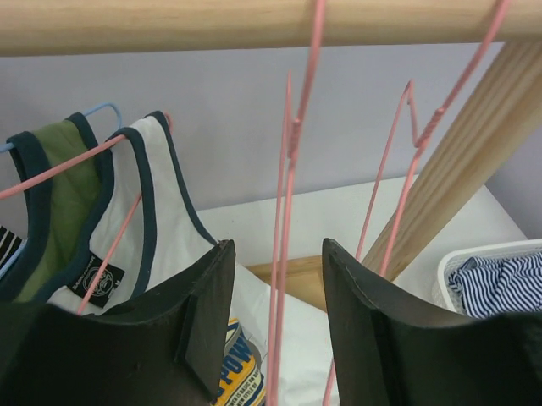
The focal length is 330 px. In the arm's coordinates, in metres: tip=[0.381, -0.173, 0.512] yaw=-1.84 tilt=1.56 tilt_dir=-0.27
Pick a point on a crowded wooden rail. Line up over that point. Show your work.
Crowded wooden rail: pixel (169, 21)
Spot straight below the gripper: (254, 395)
Offset right in the picture ≈ -0.046 m
Offset up in the picture ≈ 0.052 m
Picture right, in the arm's axes = (cos(yaw), sin(yaw)) = (cos(-1.84), sin(-1.84)) = (-0.266, -0.964)
Picture up, in the arm's axes = (-sin(yaw), cos(yaw)) = (0.964, -0.266)
Move = offset right * picture right + offset up * picture up = -0.046 * (-0.266, -0.964) + 0.052 * (0.964, -0.266) = (0.062, 0.031) m
New position = tip + move = (0.381, -0.173) + (0.062, 0.031) = (0.443, -0.142) m
Distance to move = sqrt(0.062^2 + 0.031^2) = 0.069 m
Lined up before moving (within 0.02 m)? 0.069 >= 0.02, so no
